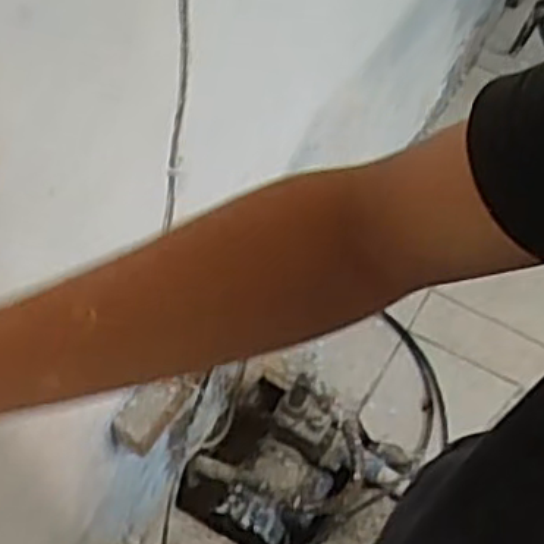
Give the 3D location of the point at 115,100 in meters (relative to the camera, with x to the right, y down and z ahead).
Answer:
(-0.127, -0.139, 0.763)

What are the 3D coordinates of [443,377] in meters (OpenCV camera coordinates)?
(0.273, 0.168, 1.461)

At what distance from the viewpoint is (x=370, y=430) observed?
4.643 feet

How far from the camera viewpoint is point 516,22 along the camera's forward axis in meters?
1.894

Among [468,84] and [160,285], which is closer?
[160,285]

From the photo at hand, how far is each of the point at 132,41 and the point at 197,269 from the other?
1.302 ft

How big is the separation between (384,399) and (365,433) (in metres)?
0.059

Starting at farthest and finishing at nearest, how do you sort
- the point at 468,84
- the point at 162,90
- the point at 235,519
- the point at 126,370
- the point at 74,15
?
the point at 468,84
the point at 235,519
the point at 162,90
the point at 74,15
the point at 126,370

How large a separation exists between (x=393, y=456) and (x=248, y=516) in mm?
238

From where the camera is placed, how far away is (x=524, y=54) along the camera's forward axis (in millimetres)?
1927

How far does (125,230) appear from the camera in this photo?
0.815m

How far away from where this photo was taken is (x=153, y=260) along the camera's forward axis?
407mm

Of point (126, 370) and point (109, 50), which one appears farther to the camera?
point (109, 50)

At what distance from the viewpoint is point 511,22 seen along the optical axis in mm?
1884

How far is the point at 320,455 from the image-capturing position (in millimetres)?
1386

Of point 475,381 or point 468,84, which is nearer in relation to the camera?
point 475,381

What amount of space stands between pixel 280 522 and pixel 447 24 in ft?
2.762

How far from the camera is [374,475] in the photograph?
1.384 meters

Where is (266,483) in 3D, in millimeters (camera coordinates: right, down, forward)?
(-8, 315, 1382)

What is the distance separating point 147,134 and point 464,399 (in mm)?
860

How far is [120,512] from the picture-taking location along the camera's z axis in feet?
4.122

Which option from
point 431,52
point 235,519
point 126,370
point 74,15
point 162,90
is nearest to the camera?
point 126,370

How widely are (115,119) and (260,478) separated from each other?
2.488ft
